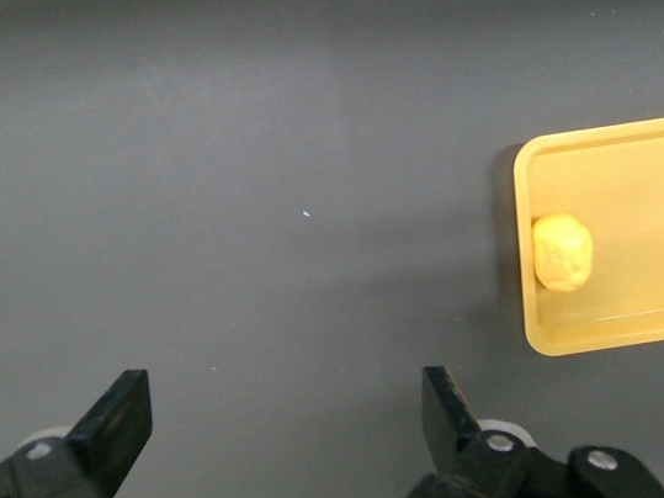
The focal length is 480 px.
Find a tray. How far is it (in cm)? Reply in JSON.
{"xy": [632, 180], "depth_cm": 56.3}
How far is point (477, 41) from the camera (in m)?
0.536
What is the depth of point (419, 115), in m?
0.548
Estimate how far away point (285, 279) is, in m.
0.575
